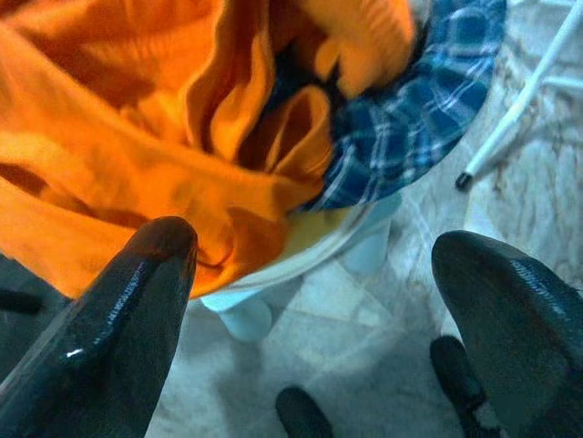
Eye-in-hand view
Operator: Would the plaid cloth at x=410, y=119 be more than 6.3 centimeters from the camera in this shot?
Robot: Yes
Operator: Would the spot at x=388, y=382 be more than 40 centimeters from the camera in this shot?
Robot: Yes
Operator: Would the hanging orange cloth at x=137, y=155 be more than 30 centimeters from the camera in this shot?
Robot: No
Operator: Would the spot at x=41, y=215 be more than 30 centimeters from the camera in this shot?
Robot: No
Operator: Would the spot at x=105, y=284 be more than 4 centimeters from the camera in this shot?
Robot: Yes
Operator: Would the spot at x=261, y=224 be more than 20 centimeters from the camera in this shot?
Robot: No
